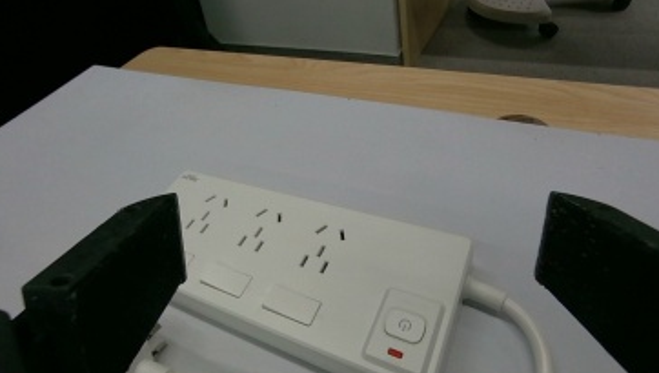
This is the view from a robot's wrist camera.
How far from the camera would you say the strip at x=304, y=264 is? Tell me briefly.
Roughly 8.7 inches.
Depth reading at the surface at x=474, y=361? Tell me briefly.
Roughly 7.6 inches from the viewpoint.
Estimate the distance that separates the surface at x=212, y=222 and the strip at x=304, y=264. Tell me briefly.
My estimate is 3.0 inches.
